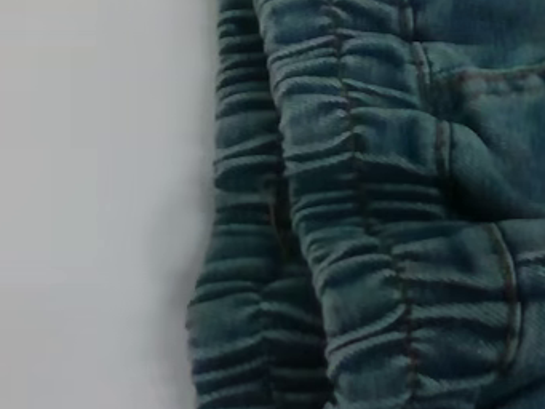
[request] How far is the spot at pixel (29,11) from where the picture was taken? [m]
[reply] ~0.278 meters
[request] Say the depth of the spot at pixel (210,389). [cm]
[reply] ~23.0 centimeters
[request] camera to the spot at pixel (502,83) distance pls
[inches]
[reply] ~10.3 inches
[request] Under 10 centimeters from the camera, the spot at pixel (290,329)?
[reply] no
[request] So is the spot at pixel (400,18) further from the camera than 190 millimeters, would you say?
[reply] yes
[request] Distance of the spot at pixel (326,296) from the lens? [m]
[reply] ~0.221 meters
